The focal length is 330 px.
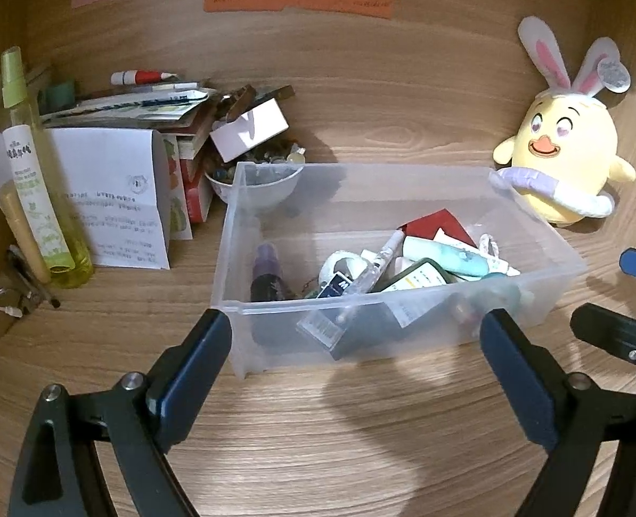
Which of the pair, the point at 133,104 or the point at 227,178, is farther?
the point at 227,178

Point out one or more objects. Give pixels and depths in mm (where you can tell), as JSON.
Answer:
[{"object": "clear plastic bin", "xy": [230, 251]}, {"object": "small bowl", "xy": [263, 190], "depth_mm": 293}, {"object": "yellow chick plush", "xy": [564, 166], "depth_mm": 284}, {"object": "yellow-green spray bottle", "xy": [32, 182]}, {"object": "tape roll", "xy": [341, 263], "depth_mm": 247}, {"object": "dark purple bottle", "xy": [266, 275], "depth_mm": 229}]

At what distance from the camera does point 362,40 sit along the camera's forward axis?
1.003 ft

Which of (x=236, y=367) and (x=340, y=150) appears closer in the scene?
(x=236, y=367)

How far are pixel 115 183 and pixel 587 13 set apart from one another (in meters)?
0.63

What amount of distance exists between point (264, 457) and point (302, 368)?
0.07 metres

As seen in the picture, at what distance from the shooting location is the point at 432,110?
36.8 cm

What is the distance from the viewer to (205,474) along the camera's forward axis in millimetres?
156

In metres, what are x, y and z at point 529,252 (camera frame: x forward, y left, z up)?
(0.252, -0.190, 0.001)

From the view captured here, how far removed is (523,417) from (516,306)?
15.7 centimetres

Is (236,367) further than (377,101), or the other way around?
(377,101)

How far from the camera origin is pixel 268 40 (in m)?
0.30

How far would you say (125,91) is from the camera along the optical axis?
28.9cm

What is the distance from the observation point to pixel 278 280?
0.23m

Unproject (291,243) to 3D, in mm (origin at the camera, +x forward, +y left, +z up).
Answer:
(315, 26, 14)

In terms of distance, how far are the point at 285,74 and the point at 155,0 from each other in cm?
18.3

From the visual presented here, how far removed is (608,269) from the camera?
11.27 inches

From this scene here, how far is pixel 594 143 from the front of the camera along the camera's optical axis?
25.8 cm
